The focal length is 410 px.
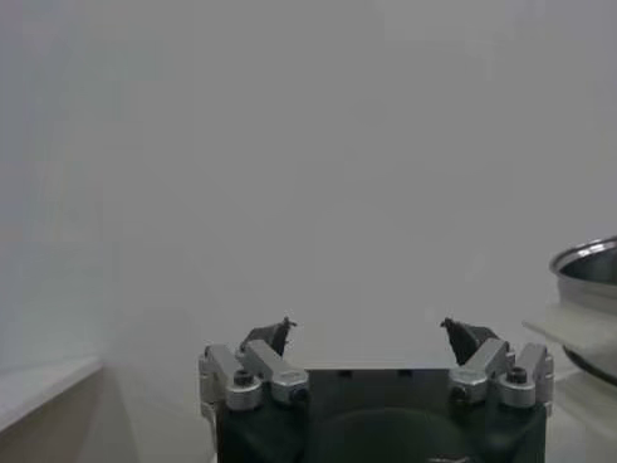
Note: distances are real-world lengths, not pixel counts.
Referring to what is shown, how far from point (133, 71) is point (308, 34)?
25.6 cm

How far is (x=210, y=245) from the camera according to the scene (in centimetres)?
63.6

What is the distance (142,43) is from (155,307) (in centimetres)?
38.6

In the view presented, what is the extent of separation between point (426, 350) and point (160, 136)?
0.513m

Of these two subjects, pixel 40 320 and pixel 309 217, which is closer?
pixel 309 217

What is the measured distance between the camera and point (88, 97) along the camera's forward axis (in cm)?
62.5

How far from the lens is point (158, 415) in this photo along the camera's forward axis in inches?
26.71

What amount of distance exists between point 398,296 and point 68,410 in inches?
21.95

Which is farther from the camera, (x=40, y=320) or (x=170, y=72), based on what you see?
(x=40, y=320)

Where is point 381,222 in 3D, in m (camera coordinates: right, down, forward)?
(0.109, -0.014, 0.610)

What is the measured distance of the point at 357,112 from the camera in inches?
23.42

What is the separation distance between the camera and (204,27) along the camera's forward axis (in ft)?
1.969

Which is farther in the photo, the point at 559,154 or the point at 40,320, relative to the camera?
the point at 40,320

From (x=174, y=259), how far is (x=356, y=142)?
32.4cm

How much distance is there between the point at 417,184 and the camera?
1.963ft

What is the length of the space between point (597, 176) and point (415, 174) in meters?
0.271

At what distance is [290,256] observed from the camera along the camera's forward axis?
0.628 m

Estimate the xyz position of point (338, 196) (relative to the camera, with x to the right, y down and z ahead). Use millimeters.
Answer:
(46, -51, 611)

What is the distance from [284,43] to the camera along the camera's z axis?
23.35 inches

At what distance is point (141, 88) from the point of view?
0.617 m

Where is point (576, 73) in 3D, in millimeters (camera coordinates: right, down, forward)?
(385, -227, 558)
